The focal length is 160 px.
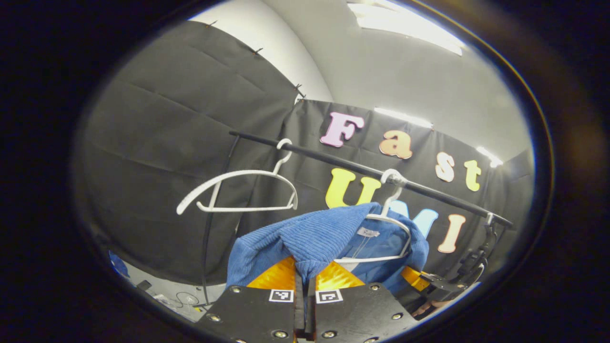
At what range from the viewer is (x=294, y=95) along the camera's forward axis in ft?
4.261

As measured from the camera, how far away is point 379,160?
0.982 meters

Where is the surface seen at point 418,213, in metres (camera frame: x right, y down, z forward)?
(0.716, 0.281, 0.719)

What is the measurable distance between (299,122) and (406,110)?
232.9cm

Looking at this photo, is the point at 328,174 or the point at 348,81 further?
the point at 348,81

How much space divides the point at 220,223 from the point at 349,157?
3.748ft

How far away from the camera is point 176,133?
59.7 cm

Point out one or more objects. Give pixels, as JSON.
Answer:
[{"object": "black rail", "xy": [362, 166]}, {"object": "blue ribbed jacket", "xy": [324, 238]}, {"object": "empty white hanger", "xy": [238, 190]}]

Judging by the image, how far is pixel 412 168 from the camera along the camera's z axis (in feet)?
2.863

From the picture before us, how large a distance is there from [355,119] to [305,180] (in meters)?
0.685

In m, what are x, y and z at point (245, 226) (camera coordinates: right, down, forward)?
(-0.486, 0.499, 1.127)

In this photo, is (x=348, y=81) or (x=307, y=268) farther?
(x=348, y=81)

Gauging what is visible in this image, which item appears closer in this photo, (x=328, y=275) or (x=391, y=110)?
(x=328, y=275)

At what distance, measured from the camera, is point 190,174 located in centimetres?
73.7

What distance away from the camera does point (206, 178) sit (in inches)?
32.90

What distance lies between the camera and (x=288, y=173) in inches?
44.68

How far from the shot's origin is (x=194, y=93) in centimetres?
60.3

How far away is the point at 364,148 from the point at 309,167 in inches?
17.55
